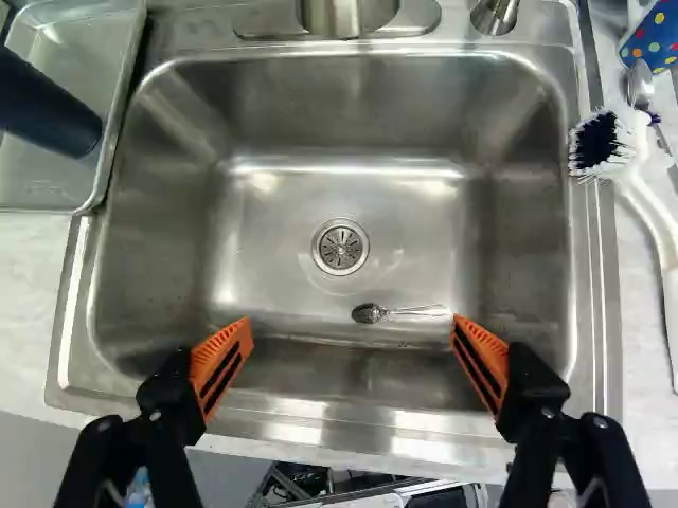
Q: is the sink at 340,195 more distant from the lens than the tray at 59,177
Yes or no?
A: yes
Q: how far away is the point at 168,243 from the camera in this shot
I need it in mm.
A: 394 mm
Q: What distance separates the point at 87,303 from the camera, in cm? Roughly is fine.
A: 30 cm
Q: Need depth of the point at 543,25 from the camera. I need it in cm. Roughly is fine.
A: 29 cm
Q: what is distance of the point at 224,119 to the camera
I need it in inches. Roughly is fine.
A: 17 in
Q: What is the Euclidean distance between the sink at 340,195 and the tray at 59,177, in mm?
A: 396 mm
